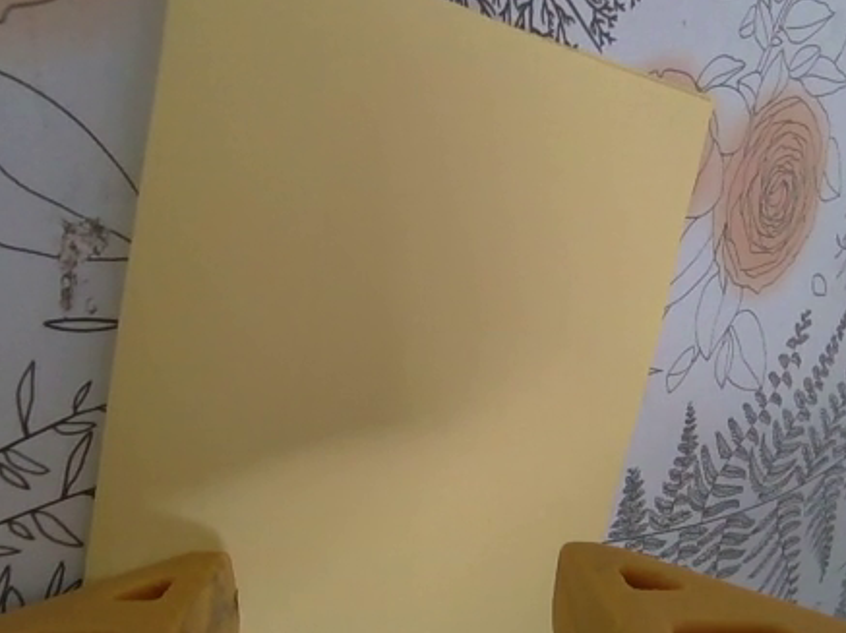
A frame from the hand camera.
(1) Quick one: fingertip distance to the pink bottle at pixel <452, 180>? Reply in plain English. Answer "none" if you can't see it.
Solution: none
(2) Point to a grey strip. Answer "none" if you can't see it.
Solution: none
(3) Robot, how far are your fingertips from the sheet at pixel <407, 339>? Reply in plain English. Answer "none" if you can't see it.
Solution: Looks like 3.1 centimeters.
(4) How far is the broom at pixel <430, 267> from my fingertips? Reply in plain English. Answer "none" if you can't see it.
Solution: none
